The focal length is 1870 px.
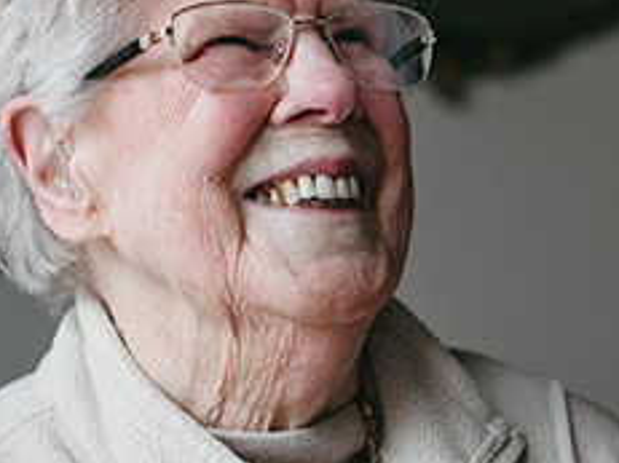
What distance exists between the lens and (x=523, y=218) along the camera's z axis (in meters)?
3.09

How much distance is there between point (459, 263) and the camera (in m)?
3.04

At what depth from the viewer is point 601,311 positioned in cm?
315

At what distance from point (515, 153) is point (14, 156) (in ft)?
5.74

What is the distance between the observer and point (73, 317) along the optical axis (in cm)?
143

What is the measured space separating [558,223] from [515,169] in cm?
12

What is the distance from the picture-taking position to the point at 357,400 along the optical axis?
1403 mm

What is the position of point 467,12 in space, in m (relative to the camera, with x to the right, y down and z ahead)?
(0.25, -0.35, 3.02)

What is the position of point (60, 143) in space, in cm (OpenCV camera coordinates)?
(-18, -6, 140)

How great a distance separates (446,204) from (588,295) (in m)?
0.31

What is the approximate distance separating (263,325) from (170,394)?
99mm

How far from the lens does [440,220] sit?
3029mm

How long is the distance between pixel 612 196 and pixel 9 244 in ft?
5.95

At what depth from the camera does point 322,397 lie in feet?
4.43

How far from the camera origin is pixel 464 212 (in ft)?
9.99

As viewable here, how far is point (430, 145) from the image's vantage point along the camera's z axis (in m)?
3.03

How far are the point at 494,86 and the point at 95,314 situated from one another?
176 centimetres

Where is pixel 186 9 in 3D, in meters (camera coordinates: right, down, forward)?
(-0.08, -0.15, 1.32)
